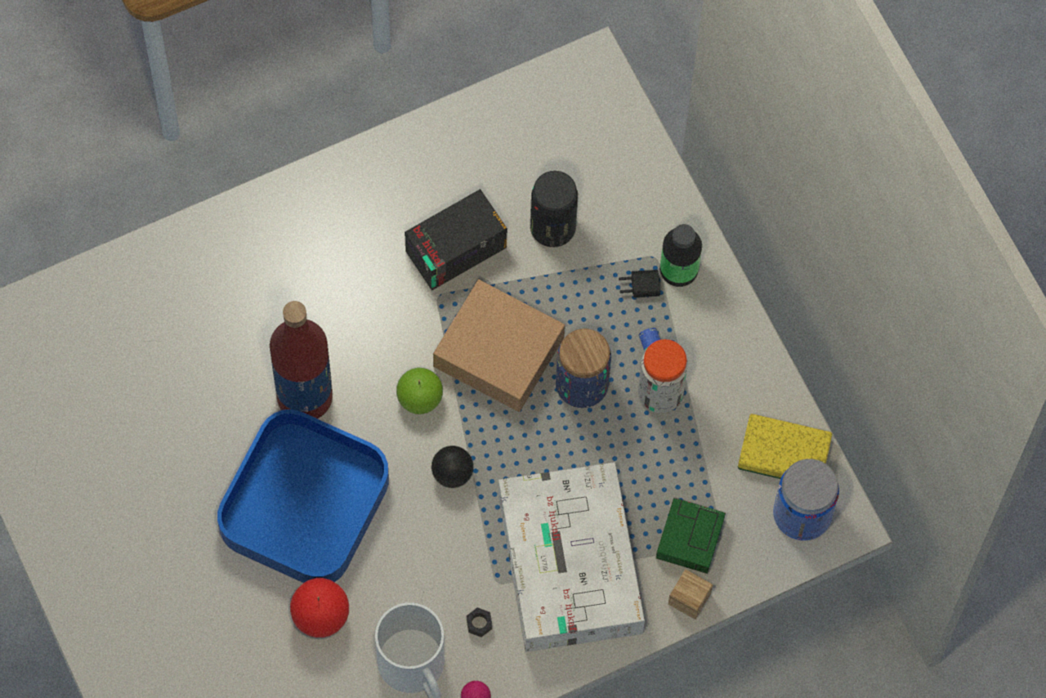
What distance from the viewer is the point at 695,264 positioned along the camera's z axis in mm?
4727

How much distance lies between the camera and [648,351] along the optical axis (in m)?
4.608

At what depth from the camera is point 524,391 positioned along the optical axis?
4668 mm

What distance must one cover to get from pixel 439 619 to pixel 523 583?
0.453 ft

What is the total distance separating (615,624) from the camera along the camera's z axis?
454.1cm

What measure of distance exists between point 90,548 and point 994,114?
6.198 ft

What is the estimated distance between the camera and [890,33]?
4352 mm

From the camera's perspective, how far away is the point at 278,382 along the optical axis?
460.1 cm

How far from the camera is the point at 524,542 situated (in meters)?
4.581

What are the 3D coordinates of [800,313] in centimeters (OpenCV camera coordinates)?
(41.7, -5.3, 524.9)

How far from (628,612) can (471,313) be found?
471mm

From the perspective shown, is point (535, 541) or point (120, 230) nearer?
point (535, 541)

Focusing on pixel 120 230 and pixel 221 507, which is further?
pixel 120 230

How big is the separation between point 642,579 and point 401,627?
32.7 cm

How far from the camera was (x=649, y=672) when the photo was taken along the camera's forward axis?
5415 millimetres

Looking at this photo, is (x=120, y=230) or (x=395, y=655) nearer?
(x=395, y=655)

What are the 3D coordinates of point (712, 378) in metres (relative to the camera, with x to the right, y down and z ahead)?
(0.256, 0.039, 4.734)

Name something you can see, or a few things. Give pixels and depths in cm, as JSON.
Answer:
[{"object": "box", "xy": [690, 535], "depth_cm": 461.9}]
